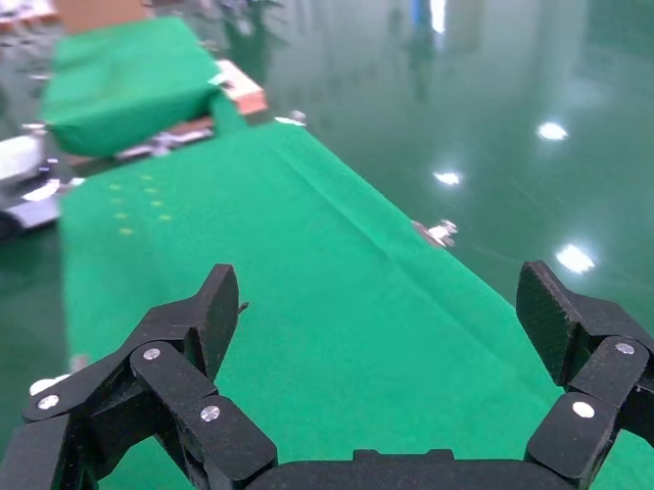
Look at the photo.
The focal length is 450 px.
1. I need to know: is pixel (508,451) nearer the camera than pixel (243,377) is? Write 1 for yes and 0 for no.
1
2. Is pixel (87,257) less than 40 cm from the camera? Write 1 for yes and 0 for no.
0
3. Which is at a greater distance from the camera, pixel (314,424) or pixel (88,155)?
Pixel (88,155) lies farther out.
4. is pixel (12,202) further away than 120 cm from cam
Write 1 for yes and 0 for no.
1
